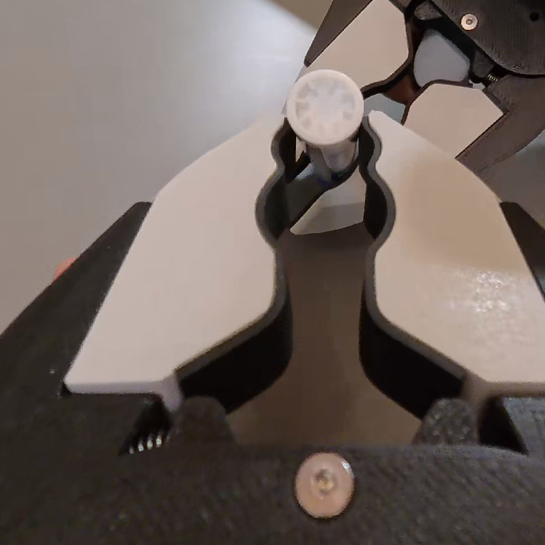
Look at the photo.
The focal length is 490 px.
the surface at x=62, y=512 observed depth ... 6 centimetres.
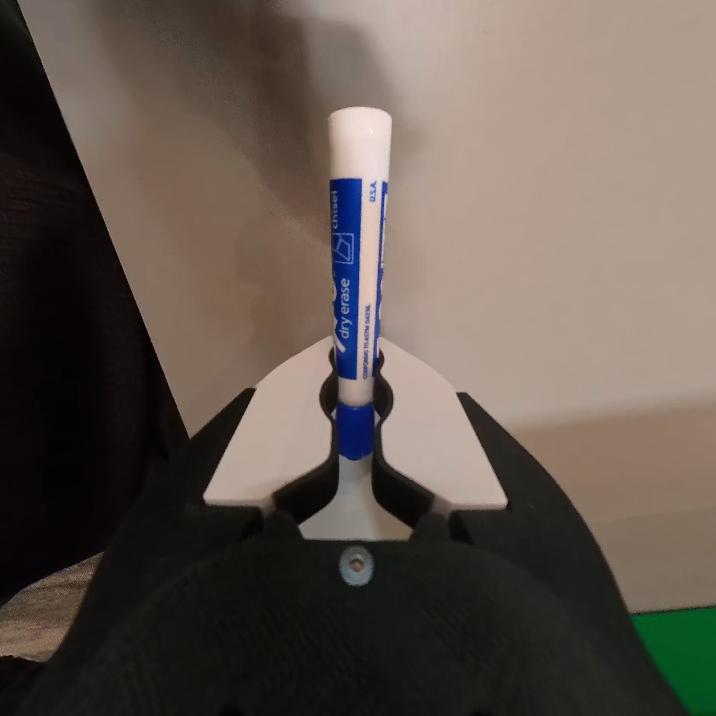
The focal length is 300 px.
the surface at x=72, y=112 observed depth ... 15 centimetres.
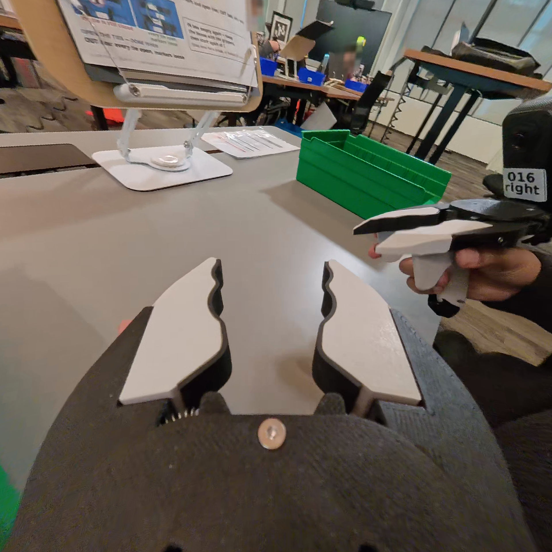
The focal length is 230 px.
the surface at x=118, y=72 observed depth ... 28 centimetres.
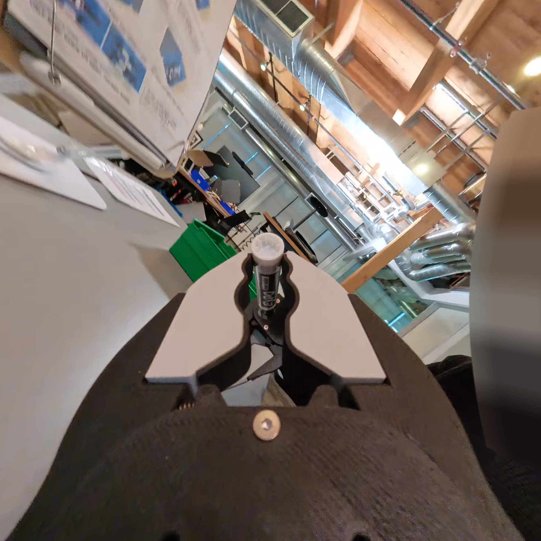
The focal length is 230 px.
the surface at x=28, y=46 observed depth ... 22 centimetres.
